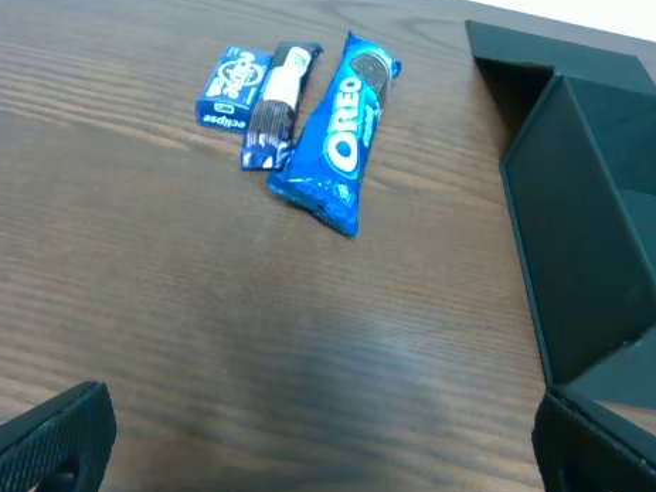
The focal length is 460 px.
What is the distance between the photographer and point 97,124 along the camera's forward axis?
305mm

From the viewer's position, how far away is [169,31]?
389mm

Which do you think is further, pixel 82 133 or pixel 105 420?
pixel 82 133

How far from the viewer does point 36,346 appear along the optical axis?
209 mm

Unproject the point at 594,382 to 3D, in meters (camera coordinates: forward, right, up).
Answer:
(0.225, 0.130, -0.067)

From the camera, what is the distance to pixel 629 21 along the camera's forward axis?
556 millimetres

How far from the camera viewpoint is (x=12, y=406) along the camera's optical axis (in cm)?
19.2

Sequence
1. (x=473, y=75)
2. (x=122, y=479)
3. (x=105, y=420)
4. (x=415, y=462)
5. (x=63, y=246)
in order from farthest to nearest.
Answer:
1. (x=473, y=75)
2. (x=63, y=246)
3. (x=415, y=462)
4. (x=122, y=479)
5. (x=105, y=420)

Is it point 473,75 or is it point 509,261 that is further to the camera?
point 473,75

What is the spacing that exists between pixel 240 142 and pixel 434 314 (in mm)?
173

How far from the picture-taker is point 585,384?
0.23m

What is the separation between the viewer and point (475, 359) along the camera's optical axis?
0.801ft

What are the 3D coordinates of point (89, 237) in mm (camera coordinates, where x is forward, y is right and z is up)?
(250, -131, 5)

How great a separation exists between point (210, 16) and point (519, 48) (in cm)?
31.6

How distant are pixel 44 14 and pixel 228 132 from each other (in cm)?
20.7

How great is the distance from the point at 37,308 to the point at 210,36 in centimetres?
27.9

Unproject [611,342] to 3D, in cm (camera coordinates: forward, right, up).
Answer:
(20.5, 12.6, -4.3)

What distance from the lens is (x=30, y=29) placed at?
1.174ft

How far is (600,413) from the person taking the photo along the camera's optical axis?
3.13 inches

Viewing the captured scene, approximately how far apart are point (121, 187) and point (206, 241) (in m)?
0.07

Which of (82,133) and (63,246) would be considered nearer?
(63,246)

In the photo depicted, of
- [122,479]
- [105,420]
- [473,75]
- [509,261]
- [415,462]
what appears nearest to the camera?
[105,420]

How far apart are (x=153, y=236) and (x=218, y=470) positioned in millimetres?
131
